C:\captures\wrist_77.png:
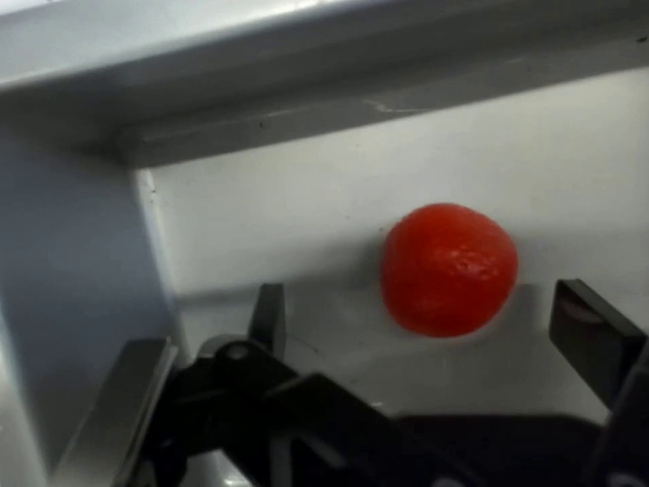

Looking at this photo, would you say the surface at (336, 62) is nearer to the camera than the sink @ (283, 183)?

Yep.

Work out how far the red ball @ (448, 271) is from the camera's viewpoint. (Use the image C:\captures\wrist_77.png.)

155 millimetres.

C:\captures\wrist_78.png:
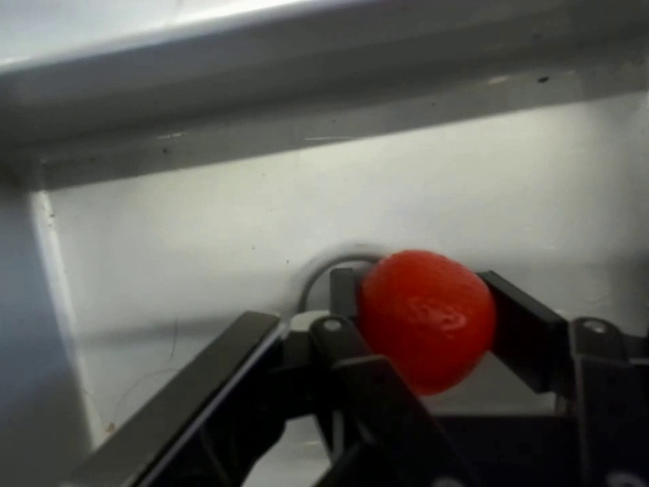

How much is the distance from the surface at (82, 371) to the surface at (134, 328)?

27 millimetres.

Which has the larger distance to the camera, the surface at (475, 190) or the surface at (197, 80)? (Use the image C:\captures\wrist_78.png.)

The surface at (475, 190).

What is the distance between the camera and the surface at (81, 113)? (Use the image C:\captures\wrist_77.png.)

151 millimetres.

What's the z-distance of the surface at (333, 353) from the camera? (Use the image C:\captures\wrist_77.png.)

188 millimetres.

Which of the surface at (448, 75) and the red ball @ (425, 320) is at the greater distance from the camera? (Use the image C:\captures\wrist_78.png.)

The surface at (448, 75).

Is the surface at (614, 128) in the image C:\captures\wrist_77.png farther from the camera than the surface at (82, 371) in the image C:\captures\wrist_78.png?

Nope.

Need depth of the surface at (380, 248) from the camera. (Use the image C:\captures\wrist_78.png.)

167 millimetres.

